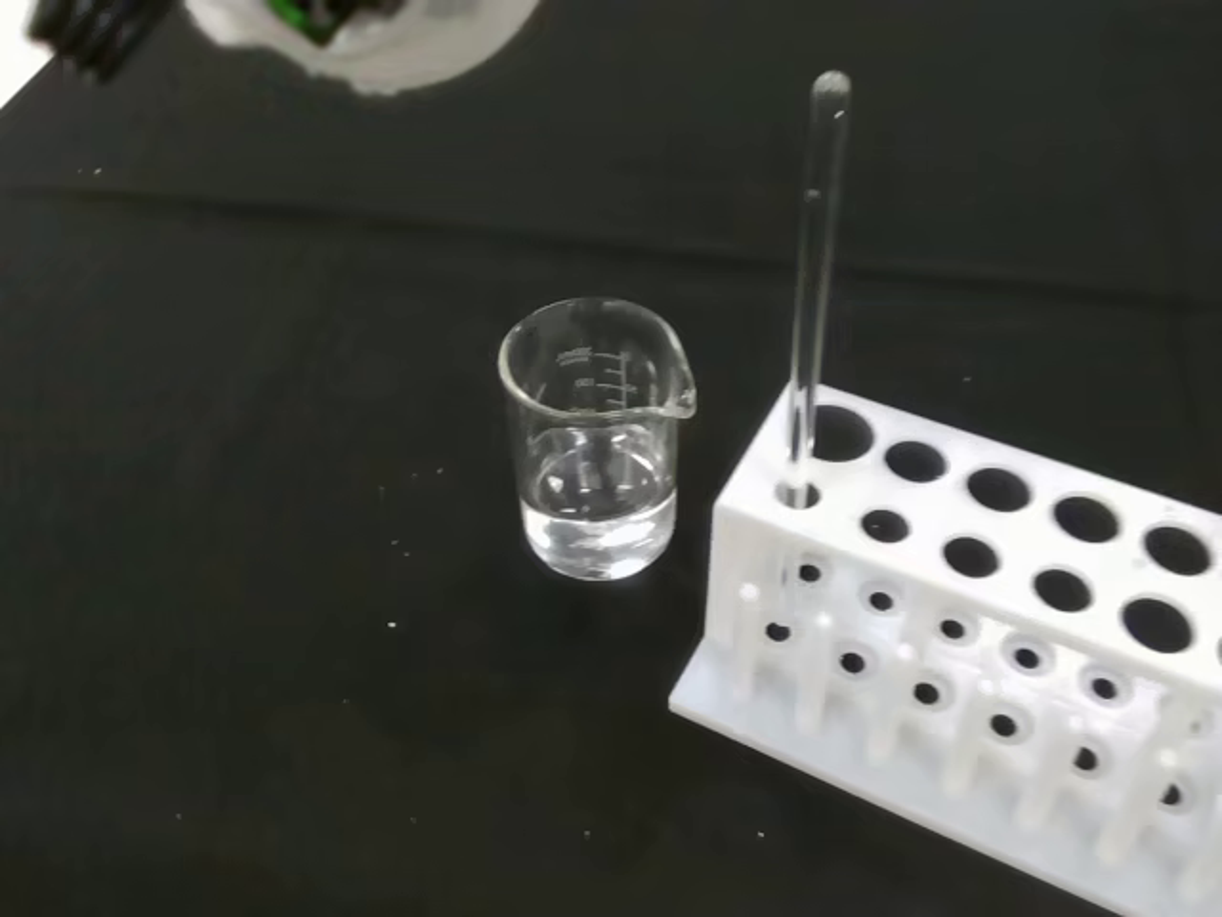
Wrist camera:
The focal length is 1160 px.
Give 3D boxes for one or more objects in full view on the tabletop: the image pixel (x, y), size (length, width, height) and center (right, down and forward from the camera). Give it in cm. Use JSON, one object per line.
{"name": "clear glass beaker", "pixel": [598, 390], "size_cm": [6.7, 6.3, 9.6], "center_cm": [-0.6, -0.3, 46.3]}

